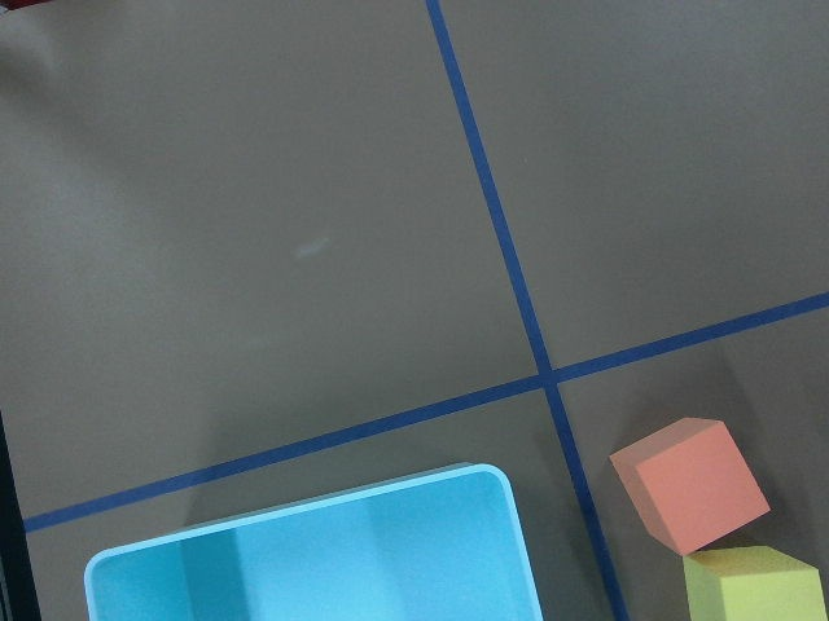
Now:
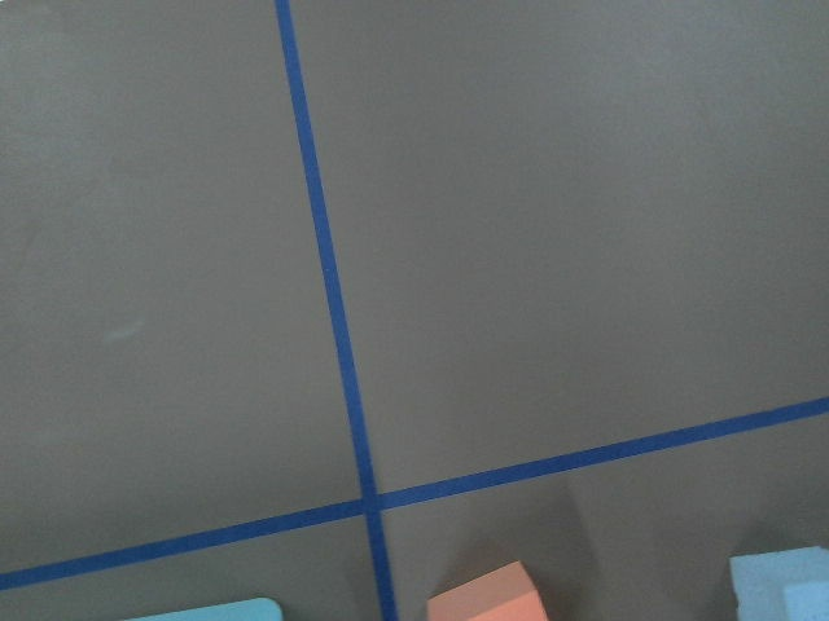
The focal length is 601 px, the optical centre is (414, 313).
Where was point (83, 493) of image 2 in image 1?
[298, 387]
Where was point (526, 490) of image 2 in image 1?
[684, 357]
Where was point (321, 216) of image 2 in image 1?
[477, 136]
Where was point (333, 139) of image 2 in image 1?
[480, 68]
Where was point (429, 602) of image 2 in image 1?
[611, 456]
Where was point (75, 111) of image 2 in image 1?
[253, 65]
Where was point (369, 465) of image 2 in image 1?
[543, 345]
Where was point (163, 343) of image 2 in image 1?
[352, 255]
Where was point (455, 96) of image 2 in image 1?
[584, 21]
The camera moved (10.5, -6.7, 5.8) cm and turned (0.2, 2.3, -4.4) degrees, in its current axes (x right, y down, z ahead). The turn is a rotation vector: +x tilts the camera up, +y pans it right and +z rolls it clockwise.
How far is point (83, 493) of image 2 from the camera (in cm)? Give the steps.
Same point in image 1: (298, 387)
Lens distortion: small
Corrected for the turn = (298, 387) rotated by (-0.2, -2.3, 4.4) degrees = (267, 380)
Parallax in x = 267 − 83 = 184 px
Pixels from centre = 267 − 414 = -147 px
Depth = (focal length × move right − pixels from centre × move ahead) ÷ parallax = (601 × 10.5 − (-147) × 5.8) ÷ 184 = (6310.5 − (-852.6)) ÷ 184 = 7163.1 ÷ 184 = 38.9 cm
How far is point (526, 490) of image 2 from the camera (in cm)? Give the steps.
Same point in image 1: (684, 357)
Lens distortion: small
Corrected for the turn = (684, 357) rotated by (-0.2, -2.3, 4.4) degrees = (651, 378)
Parallax in x = 651 − 526 = 125 px
Pixels from centre = 651 − 414 = 237 px
Depth = (focal length × move right − pixels from centre × move ahead) ÷ parallax = (601 × 10.5 − 237 × 5.8) ÷ 125 = (6310.5 − 1374.6) ÷ 125 = 4935.9 ÷ 125 = 39.5 cm
